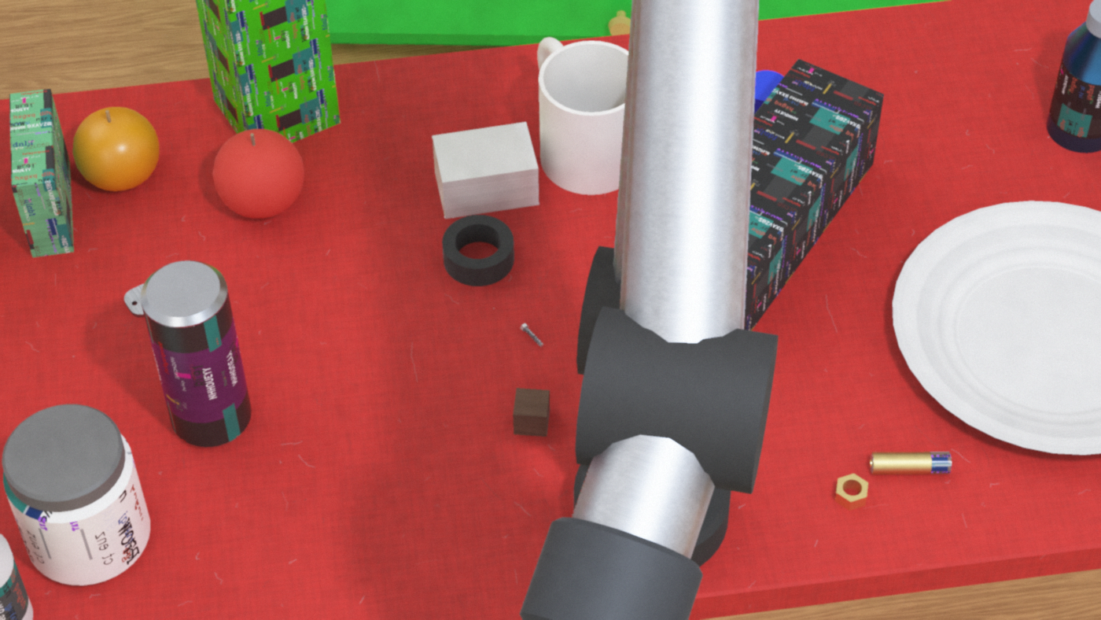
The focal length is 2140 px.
(1) What distance is the jar @ <75, 494> from the camera at in meters?
Solution: 1.26 m
(2) Where along the depth axis is the box @ <41, 173>, counting from the camera in meters?
Solution: 1.45 m
(3) How much farther into the scene does the surface at <149, 52> lie than the surface at <934, 333> in meters?
Solution: 1.23 m
